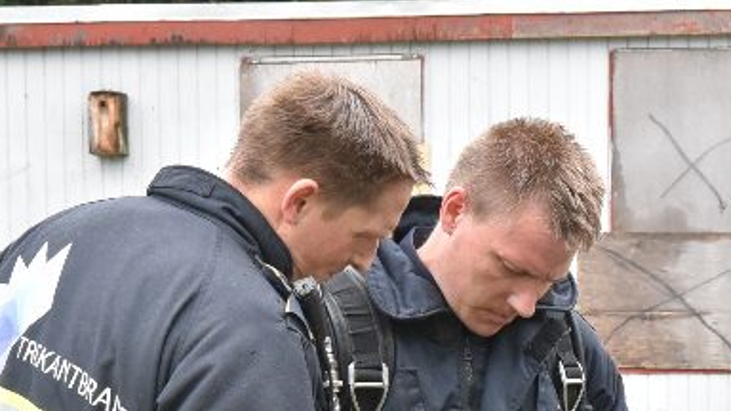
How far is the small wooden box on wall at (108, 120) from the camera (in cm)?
1134.4
